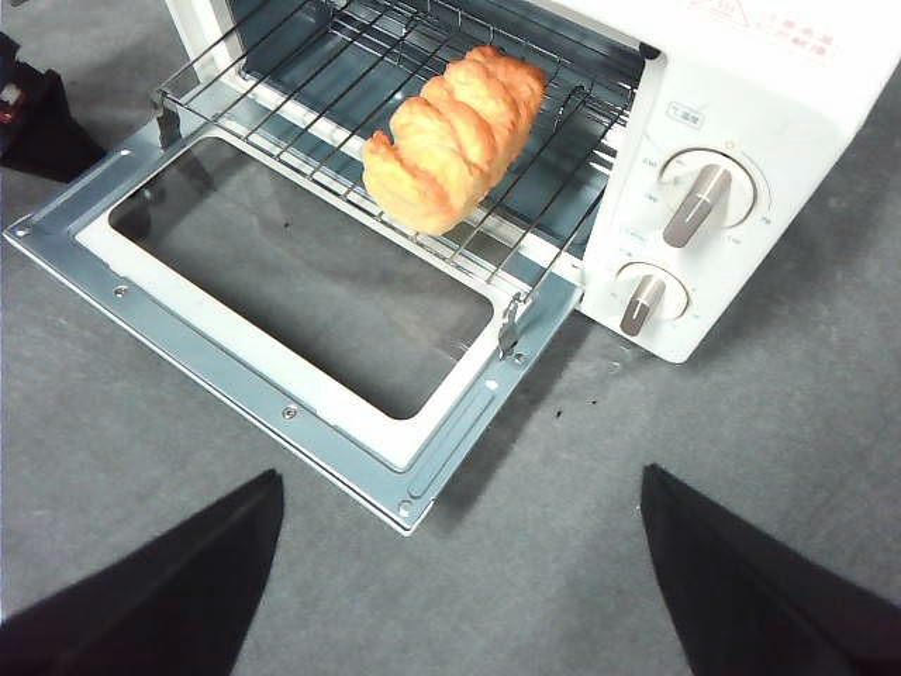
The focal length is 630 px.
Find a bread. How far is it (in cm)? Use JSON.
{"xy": [458, 133], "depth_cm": 30.6}
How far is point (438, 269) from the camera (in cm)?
40.5
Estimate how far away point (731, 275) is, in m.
0.27
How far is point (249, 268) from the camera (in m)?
0.40
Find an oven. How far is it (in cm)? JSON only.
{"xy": [227, 235], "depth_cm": 41.4}
